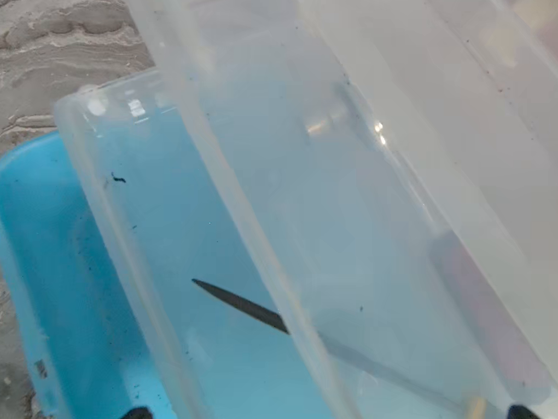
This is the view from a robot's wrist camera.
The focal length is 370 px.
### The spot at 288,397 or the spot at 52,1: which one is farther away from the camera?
The spot at 52,1

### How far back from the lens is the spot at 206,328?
Around 231 mm

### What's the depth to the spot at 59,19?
Around 303 mm

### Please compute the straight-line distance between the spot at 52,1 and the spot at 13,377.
Around 253 mm

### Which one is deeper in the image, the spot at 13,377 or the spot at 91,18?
The spot at 91,18

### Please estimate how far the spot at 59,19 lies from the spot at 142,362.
Around 248 mm

